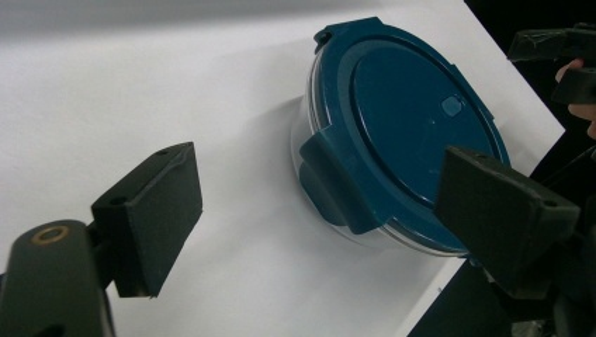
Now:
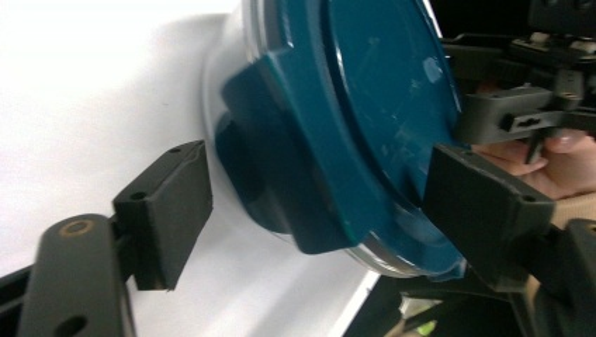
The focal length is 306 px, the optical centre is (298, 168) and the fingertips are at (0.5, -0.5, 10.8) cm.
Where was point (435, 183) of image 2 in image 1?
[447, 187]
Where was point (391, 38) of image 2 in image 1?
[406, 96]
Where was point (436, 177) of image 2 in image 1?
[448, 178]
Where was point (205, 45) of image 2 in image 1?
[289, 120]
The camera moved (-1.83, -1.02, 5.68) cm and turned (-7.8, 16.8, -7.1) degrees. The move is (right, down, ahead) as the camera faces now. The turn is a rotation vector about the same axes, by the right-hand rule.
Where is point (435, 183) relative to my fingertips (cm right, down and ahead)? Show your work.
Same point in image 1: (447, 187)
Lens distortion: small
Corrected for the turn = (447, 187) rotated by (7.8, -16.8, 7.1) degrees = (347, 157)
Shift in x = 347 − 435 = -88 px
Pixels from centre = 347 − 298 = 49 px
Depth = (focal length × move right − pixels from centre × move ahead) / shift = (306 × (-1.83) − 49 × 5.68) / (-88) = (-559.98 − 278.32) / (-88) = -838.3 / (-88) = 9.5 cm
Right of the camera = (x − centre x) × depth / focal length = (435 − 298) × 9.5 / 306 = 4.3 cm
Down from the camera = (y − centre y) × depth / focal length = (183 − 168) × 9.5 / 306 = 0.5 cm
From the fingertips = (right, down, depth) − fingertips = (4.3, 0.5, 9.5) − (0.5, -0.5, 10.8) = (3.8, 1.0, -1.3) cm
Between the fingers? maybe
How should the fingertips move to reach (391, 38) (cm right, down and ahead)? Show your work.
Same point in image 1: (406, 96)
Lens distortion: small
Corrected for the turn = (406, 96) rotated by (7.8, -16.8, 7.1) degrees = (325, 64)
Shift in x = 325 − 391 = -66 px
Pixels from centre = 325 − 298 = 27 px
Depth = (focal length × move right − pixels from centre × move ahead) / shift = (306 × (-1.83) − 27 × 5.68) / (-66) = (-559.98 − 153.36) / (-66) = -713.34 / (-66) = 10.8 cm
Right of the camera = (x − centre x) × depth / focal length = (391 − 298) × 10.8 / 306 = 3.3 cm
Down from the camera = (y − centre y) × depth / focal length = (38 − 168) × 10.8 / 306 = -4.6 cm
From the fingertips = (right, down, depth) − fingertips = (3.3, -4.6, 10.8) − (0.5, -0.5, 10.8) = (2.8, -4.1, 0.0) cm
Between the fingers? no
